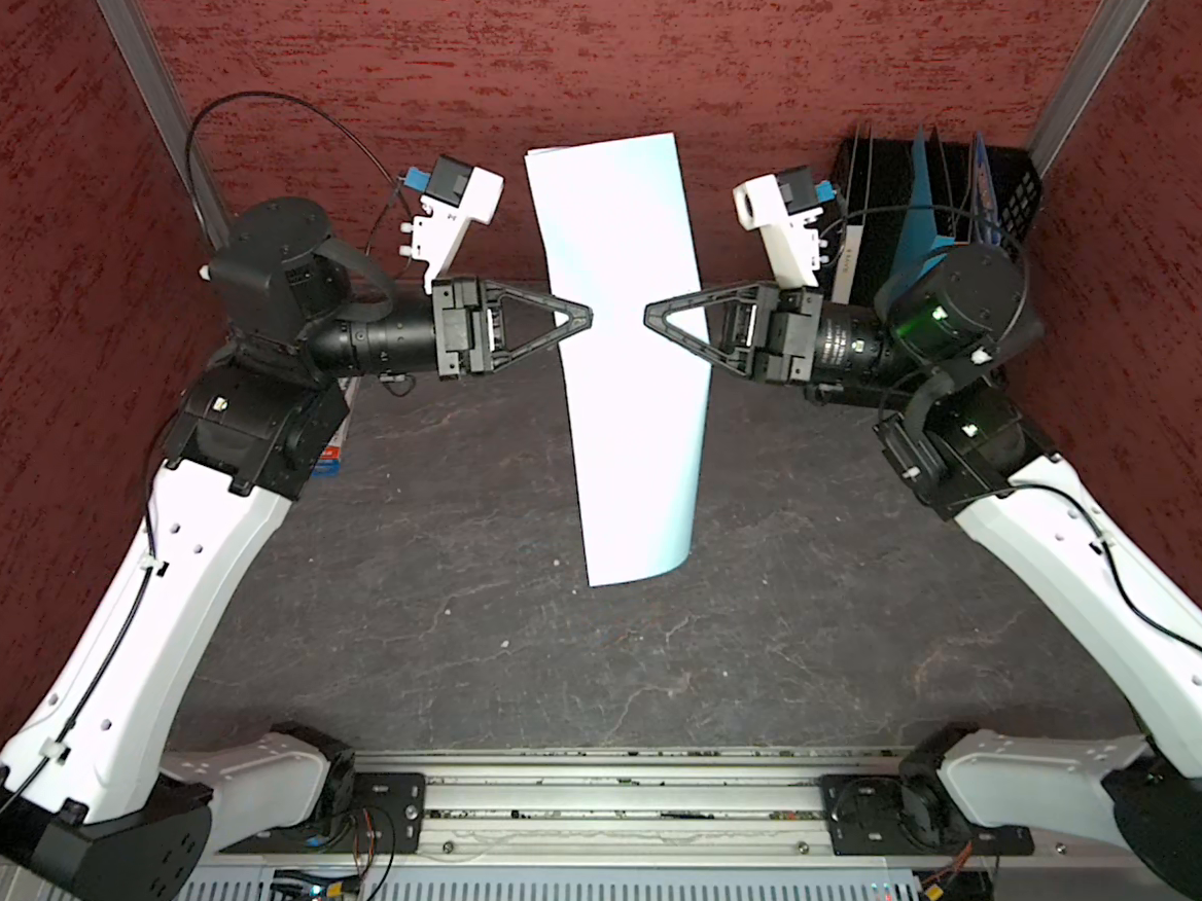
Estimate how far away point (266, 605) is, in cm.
89.4
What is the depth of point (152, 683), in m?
0.391
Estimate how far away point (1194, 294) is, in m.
0.808
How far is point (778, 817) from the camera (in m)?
0.766
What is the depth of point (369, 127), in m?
1.029
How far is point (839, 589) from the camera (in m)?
0.911
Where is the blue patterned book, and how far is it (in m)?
(985, 204), 0.911 m
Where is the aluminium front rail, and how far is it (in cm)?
(501, 837), 74.4 cm
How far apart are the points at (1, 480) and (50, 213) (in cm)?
28.2
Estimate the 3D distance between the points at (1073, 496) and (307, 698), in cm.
76.6
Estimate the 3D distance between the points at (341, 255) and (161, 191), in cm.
75.1
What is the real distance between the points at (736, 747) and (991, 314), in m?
0.589
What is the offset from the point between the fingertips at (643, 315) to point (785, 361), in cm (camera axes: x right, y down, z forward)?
8.6, 3.1, -3.8
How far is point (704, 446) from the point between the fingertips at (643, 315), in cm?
10.4
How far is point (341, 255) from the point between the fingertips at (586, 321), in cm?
17.2
